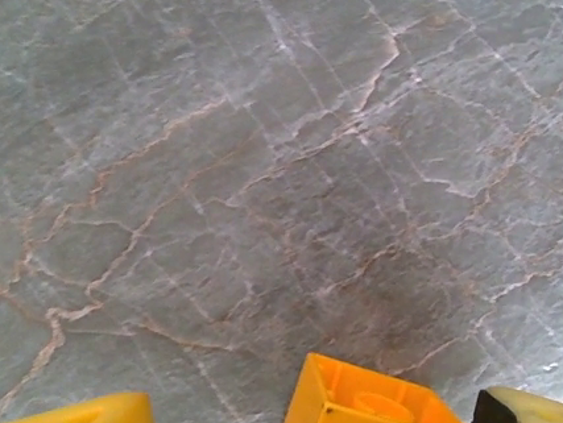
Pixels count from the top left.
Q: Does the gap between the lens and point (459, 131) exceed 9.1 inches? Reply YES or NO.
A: NO.
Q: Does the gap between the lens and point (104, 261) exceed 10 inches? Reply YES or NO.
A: NO.
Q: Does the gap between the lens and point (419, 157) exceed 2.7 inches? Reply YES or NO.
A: YES.
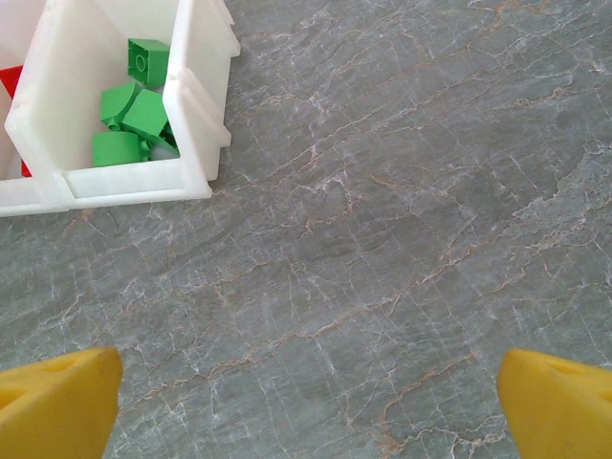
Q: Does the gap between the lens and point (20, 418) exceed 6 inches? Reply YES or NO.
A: NO.
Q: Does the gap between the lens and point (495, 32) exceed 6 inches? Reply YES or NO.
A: YES.
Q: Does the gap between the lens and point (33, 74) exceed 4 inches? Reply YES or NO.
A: YES.
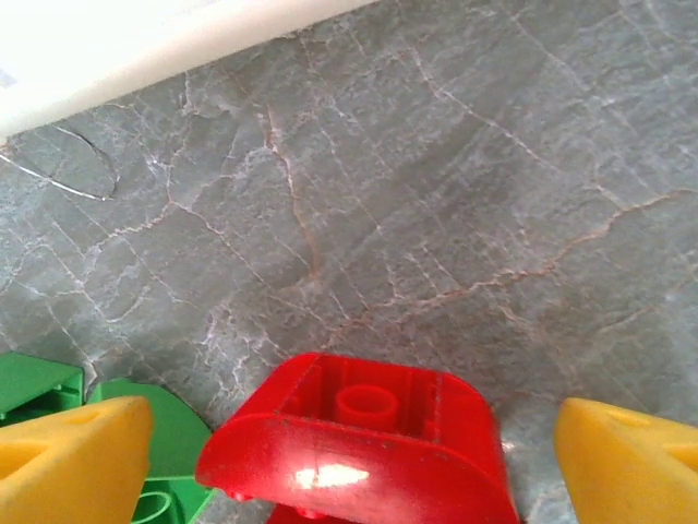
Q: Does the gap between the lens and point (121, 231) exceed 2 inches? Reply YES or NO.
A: YES.
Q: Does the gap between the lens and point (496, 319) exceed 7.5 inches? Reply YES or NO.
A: NO.
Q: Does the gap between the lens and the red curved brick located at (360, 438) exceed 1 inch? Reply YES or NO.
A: YES.
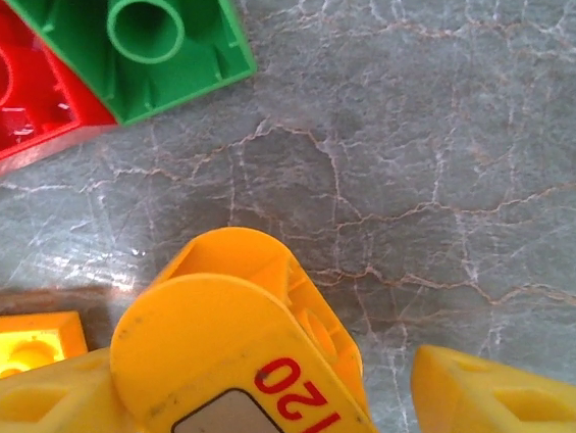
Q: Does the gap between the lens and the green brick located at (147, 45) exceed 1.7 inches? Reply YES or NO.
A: YES.
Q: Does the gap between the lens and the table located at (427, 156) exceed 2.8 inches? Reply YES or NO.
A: YES.
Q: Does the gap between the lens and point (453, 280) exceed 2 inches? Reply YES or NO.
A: YES.
